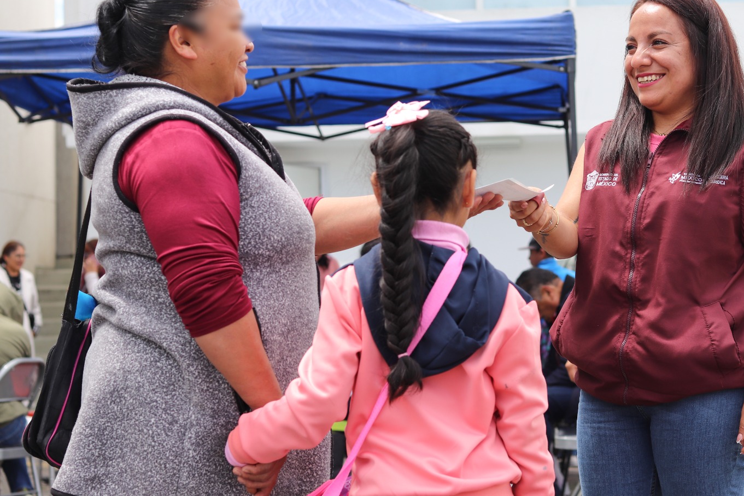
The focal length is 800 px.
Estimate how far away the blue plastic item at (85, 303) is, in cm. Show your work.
Edge pixels: (86, 293), (82, 320)
Actual span ≈ 5.9 cm
Apparent span = √((86 - 82)² + (320 - 293)²) = 27 px
Depth = focal length × actual span / apparent span = 800 × 5.9 / 27 = 174.8 cm
